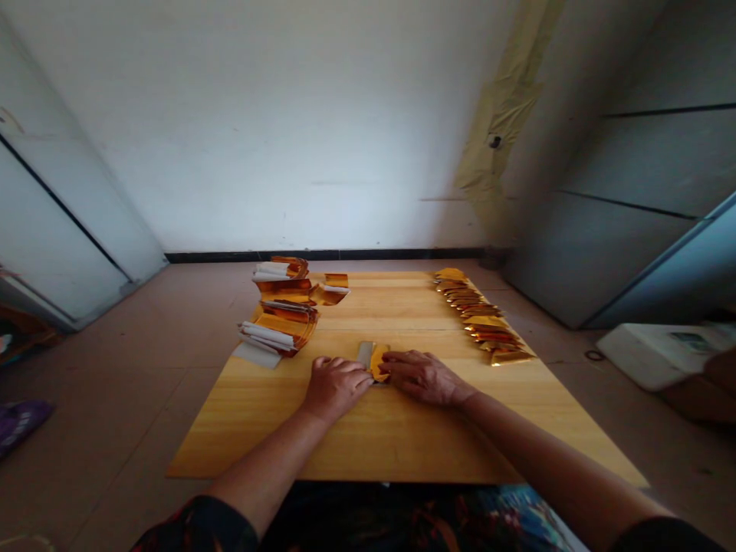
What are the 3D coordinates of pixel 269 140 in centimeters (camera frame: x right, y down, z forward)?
(-53.5, -97.8, 124.3)

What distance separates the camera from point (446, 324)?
1.878 feet

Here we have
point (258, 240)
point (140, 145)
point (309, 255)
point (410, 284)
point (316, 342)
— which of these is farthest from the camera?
point (309, 255)

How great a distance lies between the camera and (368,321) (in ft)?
1.864

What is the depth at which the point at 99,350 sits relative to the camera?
0.989 m

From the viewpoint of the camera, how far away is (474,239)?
1.915 meters

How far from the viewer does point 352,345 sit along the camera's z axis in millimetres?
504

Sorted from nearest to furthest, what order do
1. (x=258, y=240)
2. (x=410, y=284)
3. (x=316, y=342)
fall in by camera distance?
(x=316, y=342), (x=410, y=284), (x=258, y=240)

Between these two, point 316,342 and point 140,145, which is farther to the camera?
point 140,145

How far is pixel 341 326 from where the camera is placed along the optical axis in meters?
0.549

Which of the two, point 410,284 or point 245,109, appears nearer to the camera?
point 410,284

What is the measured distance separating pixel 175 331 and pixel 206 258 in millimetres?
934

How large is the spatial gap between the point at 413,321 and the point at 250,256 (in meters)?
1.592

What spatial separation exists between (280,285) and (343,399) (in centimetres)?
44.8

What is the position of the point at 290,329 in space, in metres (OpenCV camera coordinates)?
(-0.167, 0.152, 0.504)

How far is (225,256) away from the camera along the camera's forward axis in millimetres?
1765

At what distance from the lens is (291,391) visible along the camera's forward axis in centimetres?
41.1

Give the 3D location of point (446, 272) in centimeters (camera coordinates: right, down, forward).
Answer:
(23.4, -1.5, 75.4)

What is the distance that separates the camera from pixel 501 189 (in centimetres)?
152.4

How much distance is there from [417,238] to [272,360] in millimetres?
1629

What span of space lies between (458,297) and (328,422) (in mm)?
483

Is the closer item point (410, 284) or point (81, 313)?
point (410, 284)

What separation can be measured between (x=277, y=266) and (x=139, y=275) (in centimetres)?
151.8
